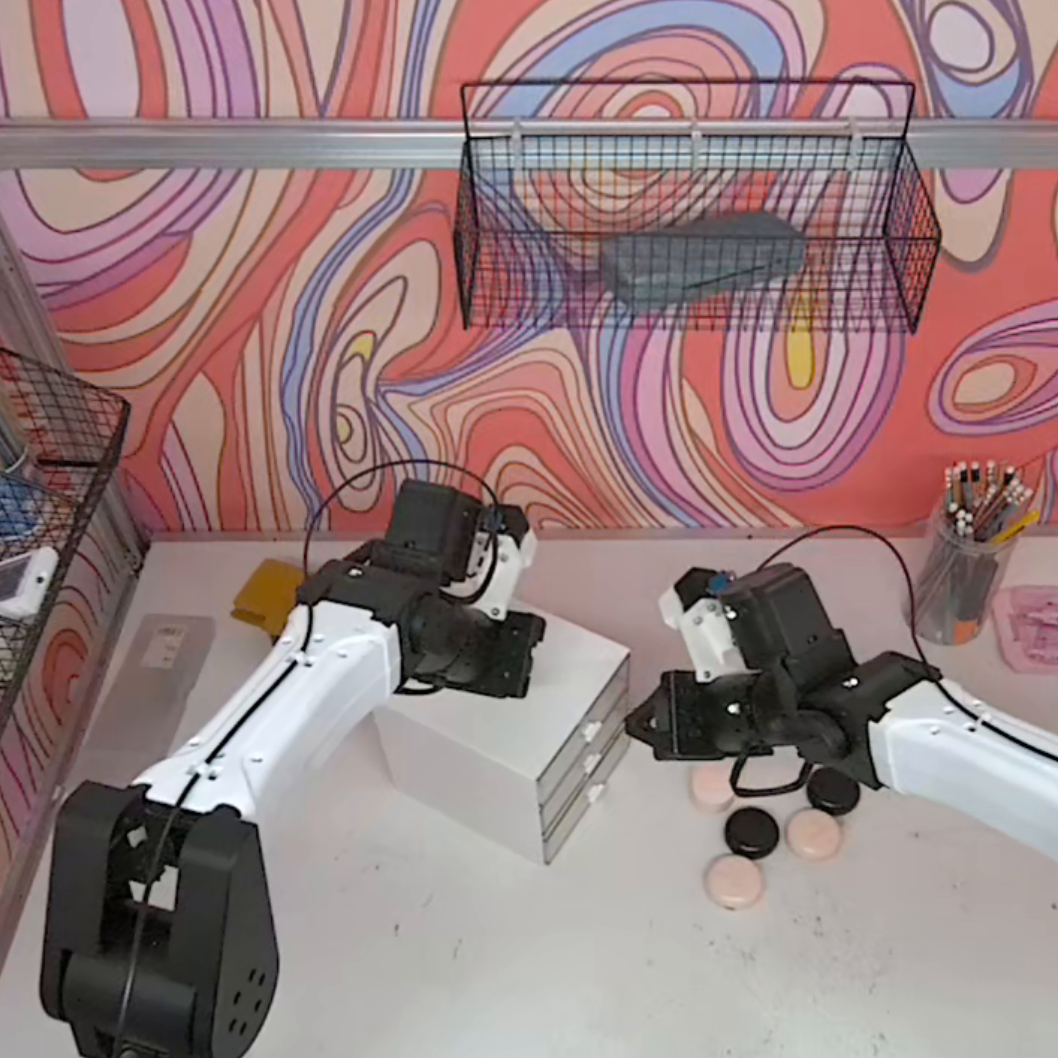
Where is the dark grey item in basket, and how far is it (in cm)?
(750, 246), 89.5 cm
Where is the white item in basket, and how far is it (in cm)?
(14, 585), 74.3 cm
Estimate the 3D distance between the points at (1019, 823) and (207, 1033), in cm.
41.9
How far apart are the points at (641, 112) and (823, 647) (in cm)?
49.6
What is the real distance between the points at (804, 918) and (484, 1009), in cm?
28.2
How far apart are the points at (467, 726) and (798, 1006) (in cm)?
35.2
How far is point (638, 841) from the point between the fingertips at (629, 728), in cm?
12.9
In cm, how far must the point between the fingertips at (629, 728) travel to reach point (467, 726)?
13.3
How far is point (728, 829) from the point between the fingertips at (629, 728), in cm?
15.1
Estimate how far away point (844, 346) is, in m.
1.099
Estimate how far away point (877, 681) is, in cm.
69.0
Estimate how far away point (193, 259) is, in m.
1.008
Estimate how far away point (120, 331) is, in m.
1.062
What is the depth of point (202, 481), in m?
1.207
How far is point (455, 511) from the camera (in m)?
0.749
